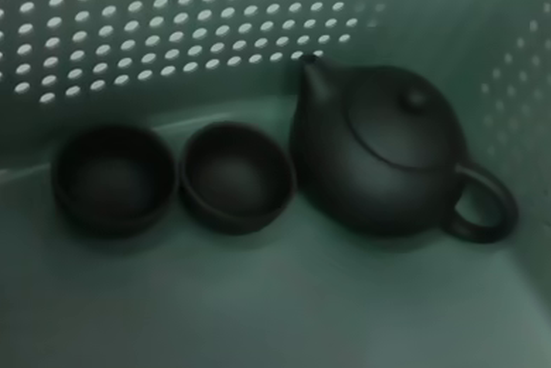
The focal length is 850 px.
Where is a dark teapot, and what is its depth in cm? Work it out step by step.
Pixel: (393, 156)
Edges: (396, 234), (418, 75)
Size in pixels = √((418 - 396)² + (234 - 75)²) = 161 px
Actual size ≈ 7.0 cm
Depth = focal length × actual size / size in pixels = 850 × 7.0 / 161 = 37.0 cm
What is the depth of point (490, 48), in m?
0.378
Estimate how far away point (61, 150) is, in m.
0.335
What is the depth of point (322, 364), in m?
0.335
